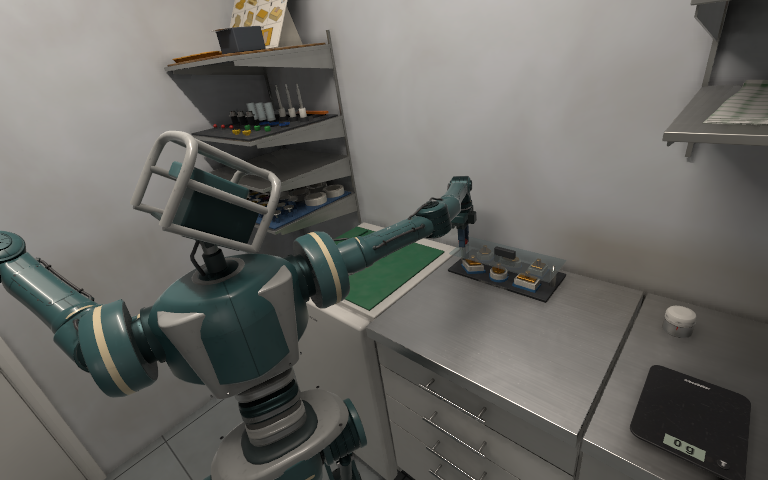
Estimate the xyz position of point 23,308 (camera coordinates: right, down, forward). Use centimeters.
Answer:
(-134.4, 25.5, 141.6)

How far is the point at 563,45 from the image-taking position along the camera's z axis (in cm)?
100.1

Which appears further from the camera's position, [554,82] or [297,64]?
[297,64]

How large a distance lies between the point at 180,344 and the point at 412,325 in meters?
0.63

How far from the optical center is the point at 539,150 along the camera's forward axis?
115.8 centimetres

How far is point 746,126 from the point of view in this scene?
55.1 centimetres

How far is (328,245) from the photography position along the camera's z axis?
0.85 meters

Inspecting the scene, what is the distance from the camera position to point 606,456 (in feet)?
2.41

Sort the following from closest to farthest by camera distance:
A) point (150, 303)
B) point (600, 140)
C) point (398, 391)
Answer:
1. point (600, 140)
2. point (398, 391)
3. point (150, 303)

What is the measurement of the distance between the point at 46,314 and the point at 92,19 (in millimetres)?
1231

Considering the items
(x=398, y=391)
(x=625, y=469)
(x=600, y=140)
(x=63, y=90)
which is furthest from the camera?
(x=63, y=90)

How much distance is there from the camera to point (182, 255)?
1805 millimetres

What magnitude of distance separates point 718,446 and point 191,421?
7.030 ft

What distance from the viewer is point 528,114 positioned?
1.14m

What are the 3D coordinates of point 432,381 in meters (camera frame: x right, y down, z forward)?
(0.135, 0.395, 1.060)

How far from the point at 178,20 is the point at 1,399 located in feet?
5.34

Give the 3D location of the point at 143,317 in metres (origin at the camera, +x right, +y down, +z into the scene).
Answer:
(-0.458, 0.148, 0.723)

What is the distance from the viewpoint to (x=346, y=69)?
1540mm

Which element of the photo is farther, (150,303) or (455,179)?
(150,303)

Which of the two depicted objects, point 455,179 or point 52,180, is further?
point 52,180

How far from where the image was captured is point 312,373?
5.232 ft

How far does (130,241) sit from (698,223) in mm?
2002

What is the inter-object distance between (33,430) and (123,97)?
1380 millimetres
